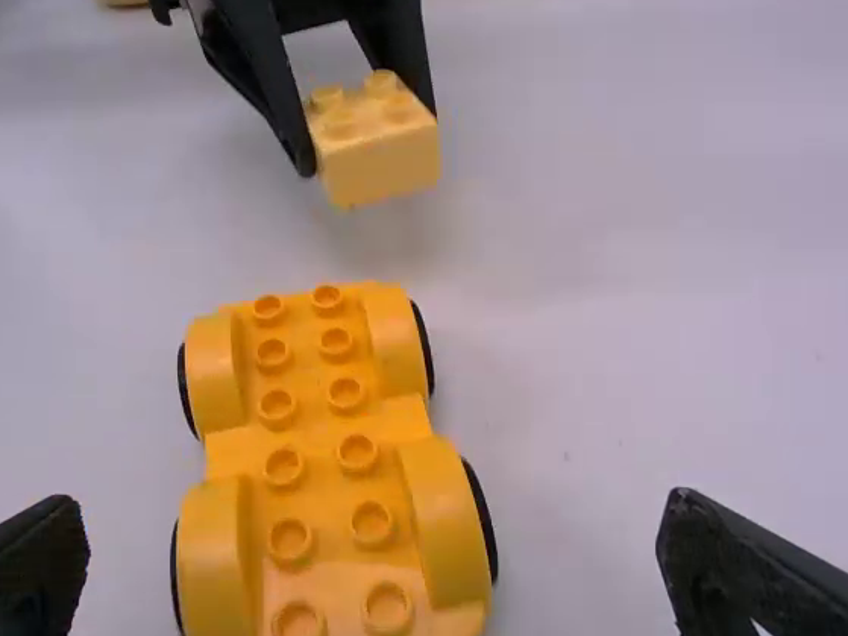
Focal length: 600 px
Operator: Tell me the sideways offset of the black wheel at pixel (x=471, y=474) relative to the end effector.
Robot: Right 2.2 centimeters
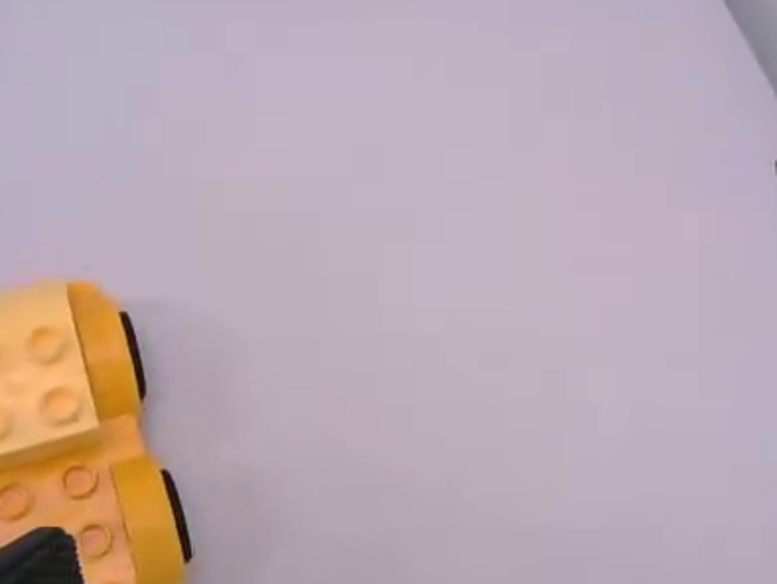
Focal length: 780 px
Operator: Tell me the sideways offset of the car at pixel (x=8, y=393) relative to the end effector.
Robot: Left 10.8 centimeters
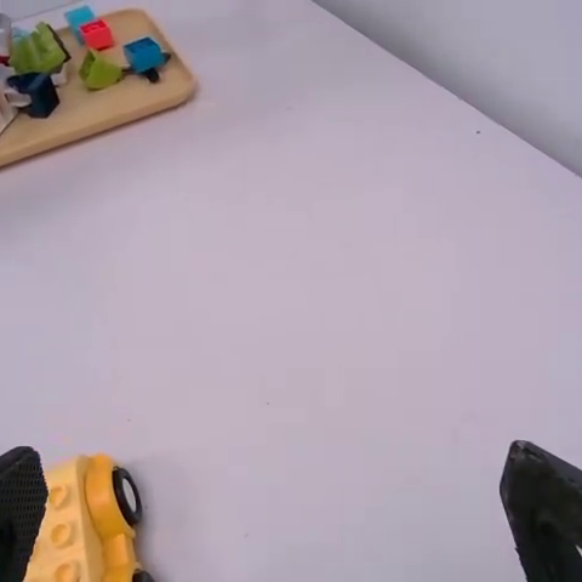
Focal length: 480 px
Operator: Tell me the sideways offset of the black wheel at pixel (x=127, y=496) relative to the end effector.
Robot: Left 6.7 centimeters
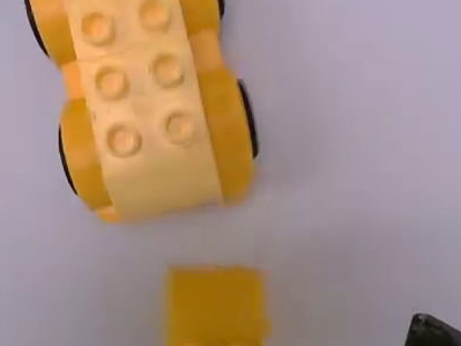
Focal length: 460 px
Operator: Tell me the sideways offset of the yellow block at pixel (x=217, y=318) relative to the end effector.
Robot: Right 1.1 centimeters
